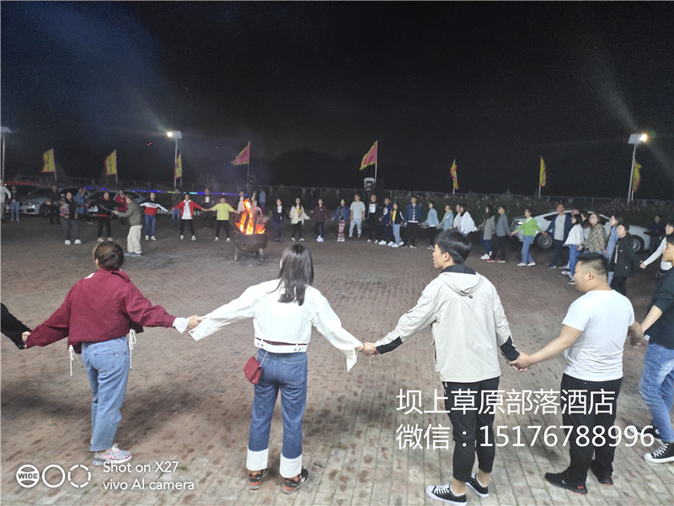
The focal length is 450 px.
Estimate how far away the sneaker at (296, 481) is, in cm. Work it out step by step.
Opposite edges: (282, 489), (308, 474)
Actual size parallel to the image plane: about 21.0 cm
Size in the image = sqrt((308 - 282)^2 + (489 - 474)^2) = 30 px
Depth = focal length * actual size / size in the image = 450 * 21.0 / 30 = 315.0 cm
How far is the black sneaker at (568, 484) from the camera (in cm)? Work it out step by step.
Opposite edges: (544, 475), (587, 489)
Actual size parallel to the image plane: about 31.8 cm
Size in the image = sqrt((587 - 544)^2 + (489 - 475)^2) = 45 px
Depth = focal length * actual size / size in the image = 450 * 31.8 / 45 = 318.0 cm
